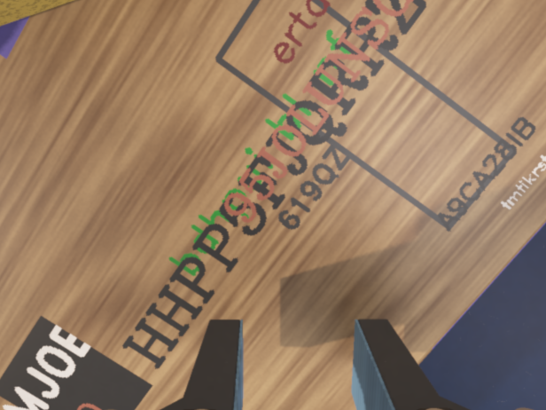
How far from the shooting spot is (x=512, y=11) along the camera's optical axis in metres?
0.12

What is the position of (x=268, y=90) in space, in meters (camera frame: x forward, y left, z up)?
(0.123, 0.001, 0.028)

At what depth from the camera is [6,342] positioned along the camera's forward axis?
0.14 metres

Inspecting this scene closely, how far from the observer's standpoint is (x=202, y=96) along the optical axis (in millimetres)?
124

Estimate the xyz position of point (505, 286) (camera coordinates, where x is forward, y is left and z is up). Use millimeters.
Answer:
(859, -392, -137)

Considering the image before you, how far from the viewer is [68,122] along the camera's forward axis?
12.6 centimetres

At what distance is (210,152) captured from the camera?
0.418 feet

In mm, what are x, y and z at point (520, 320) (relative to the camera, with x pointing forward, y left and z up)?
(873, -424, -198)

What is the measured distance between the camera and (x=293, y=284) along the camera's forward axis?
0.14 metres

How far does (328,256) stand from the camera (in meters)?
0.13

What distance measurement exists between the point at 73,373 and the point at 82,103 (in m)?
0.08

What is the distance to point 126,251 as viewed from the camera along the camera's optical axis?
0.13 meters

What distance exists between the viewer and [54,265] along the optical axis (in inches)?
5.35

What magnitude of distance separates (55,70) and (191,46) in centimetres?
3.4

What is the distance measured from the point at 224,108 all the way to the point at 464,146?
0.196 ft
